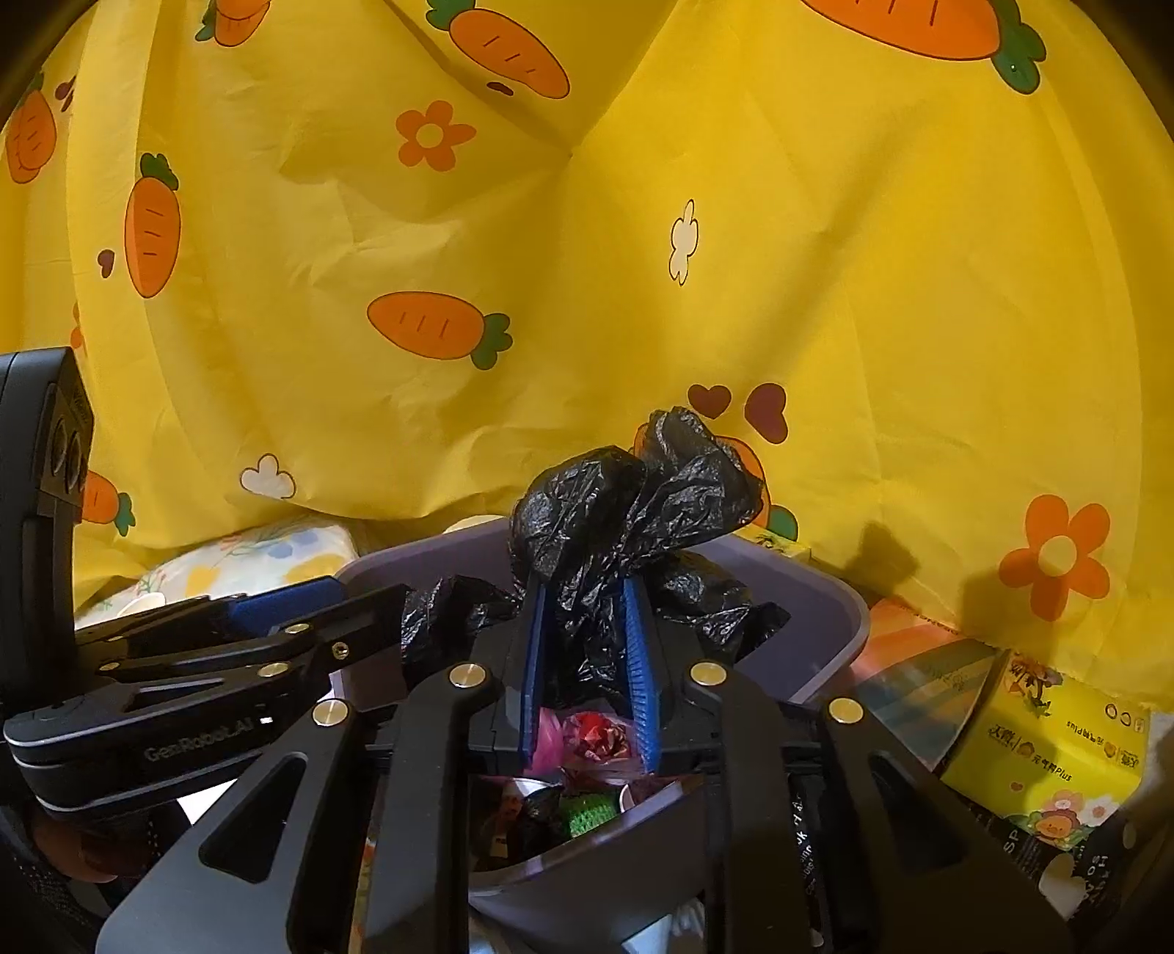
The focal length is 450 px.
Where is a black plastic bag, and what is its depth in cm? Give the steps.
Pixel: (609, 511)
Opposite edges: (552, 635), (698, 417)
Size in pixels = √((698 − 552)² + (635 − 417)²) = 262 px
True size ≈ 7.1 cm
Depth = focal length × true size / size in pixels = 450 × 7.1 / 262 = 12.2 cm
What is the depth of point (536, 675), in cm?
8.0
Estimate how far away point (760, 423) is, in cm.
34.7
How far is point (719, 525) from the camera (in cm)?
11.0
